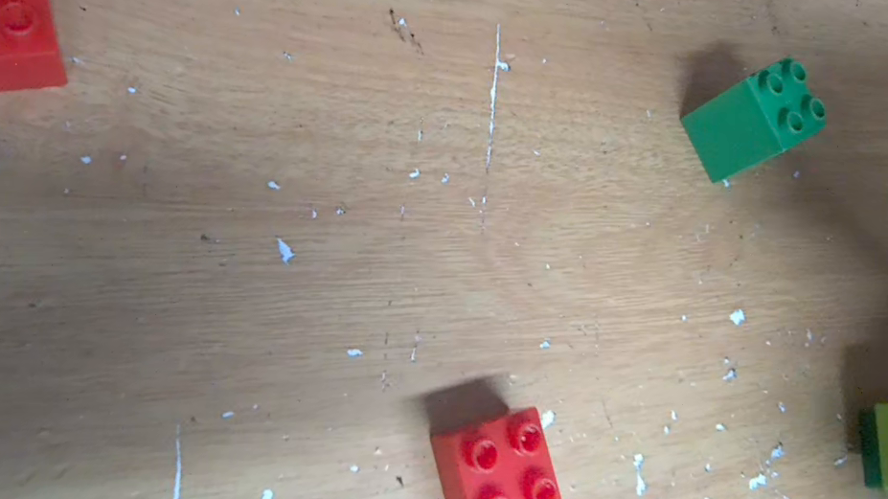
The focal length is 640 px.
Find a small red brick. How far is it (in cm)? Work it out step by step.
Location: (495, 474)
Endpoints: (442, 490), (552, 460)
Size in pixels = √((552 − 442)² + (490 − 460)²) = 114 px
True size ≈ 3.6 cm
Depth = focal length × true size / size in pixels = 640 × 3.6 / 114 = 20.2 cm
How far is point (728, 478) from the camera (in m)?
0.256
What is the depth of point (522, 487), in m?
0.202
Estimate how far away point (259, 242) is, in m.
0.209
